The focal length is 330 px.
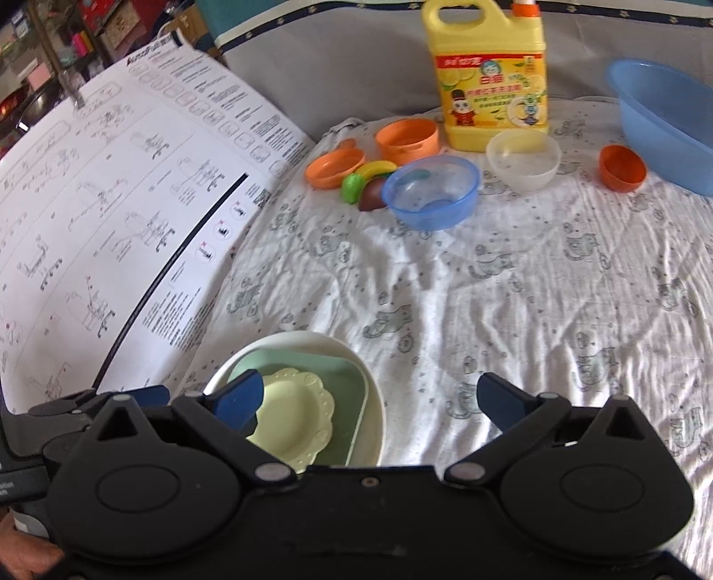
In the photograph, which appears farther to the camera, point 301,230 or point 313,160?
point 313,160

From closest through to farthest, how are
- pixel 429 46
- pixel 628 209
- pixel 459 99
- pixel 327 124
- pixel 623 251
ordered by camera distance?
pixel 623 251 → pixel 628 209 → pixel 429 46 → pixel 459 99 → pixel 327 124

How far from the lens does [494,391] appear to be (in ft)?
0.369

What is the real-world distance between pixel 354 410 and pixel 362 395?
1.3cm

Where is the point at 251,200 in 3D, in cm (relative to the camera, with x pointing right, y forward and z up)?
(-20.1, 52.4, 16.1)

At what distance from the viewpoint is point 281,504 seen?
47 millimetres

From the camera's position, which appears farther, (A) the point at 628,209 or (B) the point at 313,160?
(B) the point at 313,160

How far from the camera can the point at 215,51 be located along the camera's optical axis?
55.4 centimetres

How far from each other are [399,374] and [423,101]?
50.2 centimetres

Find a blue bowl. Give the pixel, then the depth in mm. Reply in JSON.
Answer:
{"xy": [432, 192], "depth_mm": 387}

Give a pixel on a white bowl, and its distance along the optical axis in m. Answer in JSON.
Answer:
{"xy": [372, 402], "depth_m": 0.234}

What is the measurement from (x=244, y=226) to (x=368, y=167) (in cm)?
22.2

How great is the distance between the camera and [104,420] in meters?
0.061

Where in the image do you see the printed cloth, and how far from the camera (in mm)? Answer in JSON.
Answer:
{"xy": [490, 290], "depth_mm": 285}

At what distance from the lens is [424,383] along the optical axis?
249 millimetres

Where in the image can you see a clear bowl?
(524, 163)

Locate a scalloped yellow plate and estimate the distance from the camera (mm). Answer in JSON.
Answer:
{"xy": [297, 417], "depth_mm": 256}

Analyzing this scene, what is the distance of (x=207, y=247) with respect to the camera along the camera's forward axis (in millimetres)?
455

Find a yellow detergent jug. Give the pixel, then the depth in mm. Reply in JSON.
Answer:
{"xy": [488, 89], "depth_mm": 339}

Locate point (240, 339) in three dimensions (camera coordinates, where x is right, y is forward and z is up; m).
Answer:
(-0.142, 0.344, -0.049)

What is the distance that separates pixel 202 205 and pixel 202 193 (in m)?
0.023

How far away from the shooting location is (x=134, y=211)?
0.401 metres

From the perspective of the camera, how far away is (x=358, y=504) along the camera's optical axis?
4.9 centimetres
